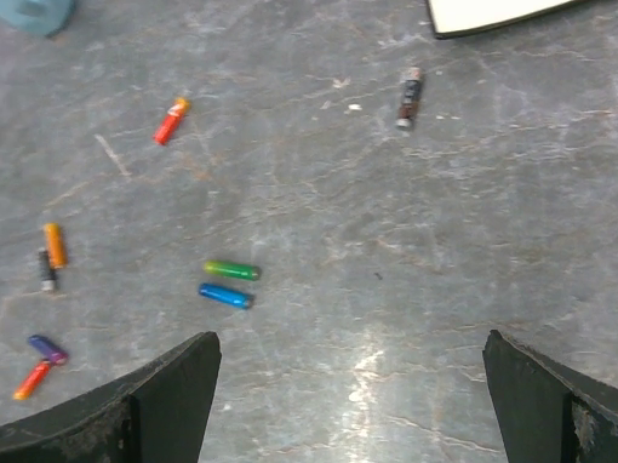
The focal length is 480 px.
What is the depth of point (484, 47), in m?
0.313
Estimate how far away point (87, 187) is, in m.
0.427
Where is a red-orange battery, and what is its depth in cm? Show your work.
Pixel: (177, 113)
Edges: (157, 142), (185, 99)
Size in pixels = √((185 - 157)² + (142 - 99)²) = 51 px
Actual size ≈ 4.2 cm
Depth = focal length · actual size / size in pixels = 480 · 4.2 / 51 = 39.5 cm
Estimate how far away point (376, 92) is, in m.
0.336
